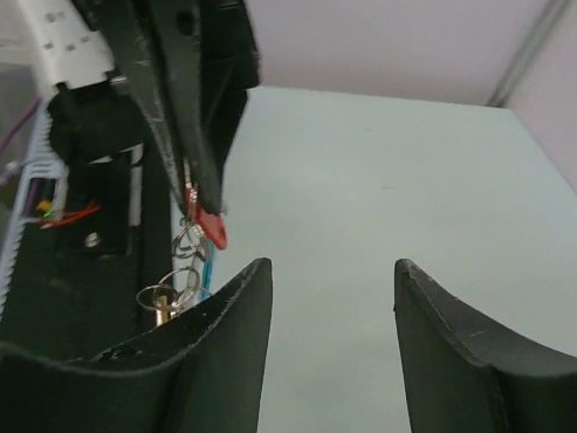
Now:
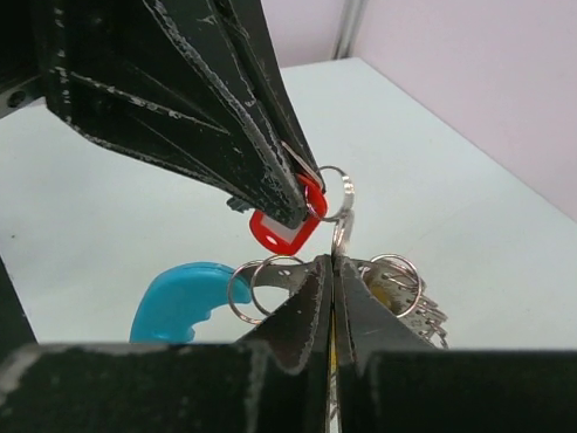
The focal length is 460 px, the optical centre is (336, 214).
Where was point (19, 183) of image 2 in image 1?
hidden
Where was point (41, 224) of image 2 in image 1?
hidden
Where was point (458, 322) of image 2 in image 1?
hidden
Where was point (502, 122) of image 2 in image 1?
out of view
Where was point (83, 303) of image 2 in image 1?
hidden
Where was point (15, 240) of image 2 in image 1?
hidden
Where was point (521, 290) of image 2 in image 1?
out of view
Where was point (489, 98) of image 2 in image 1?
out of view
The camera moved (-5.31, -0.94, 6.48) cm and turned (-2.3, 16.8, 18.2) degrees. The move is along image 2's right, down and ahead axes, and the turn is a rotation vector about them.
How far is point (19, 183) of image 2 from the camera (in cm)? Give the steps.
Same point in image 1: hidden, so can't triangulate
Depth ≈ 50.0 cm
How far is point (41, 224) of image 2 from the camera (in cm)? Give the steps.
Same point in image 1: hidden, so can't triangulate
Depth ≈ 46.8 cm
